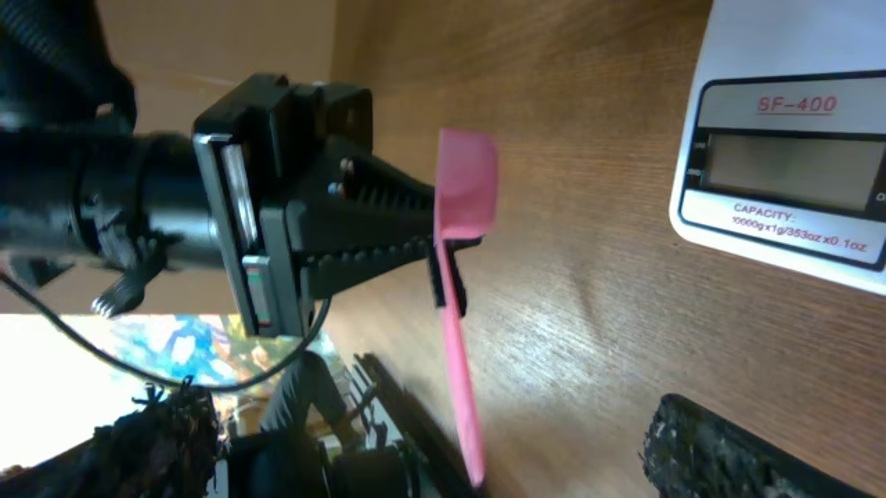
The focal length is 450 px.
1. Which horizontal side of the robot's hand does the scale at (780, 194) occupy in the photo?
right
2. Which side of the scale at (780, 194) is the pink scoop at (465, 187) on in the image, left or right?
left
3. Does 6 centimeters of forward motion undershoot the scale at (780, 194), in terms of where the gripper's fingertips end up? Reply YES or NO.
YES
